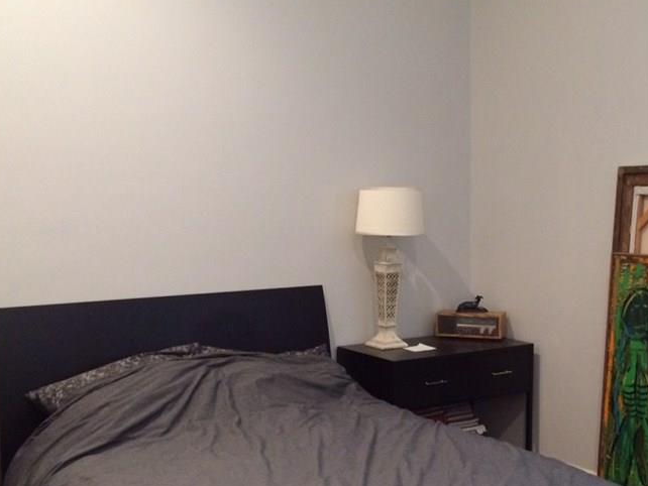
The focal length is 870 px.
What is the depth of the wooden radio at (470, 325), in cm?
482.1
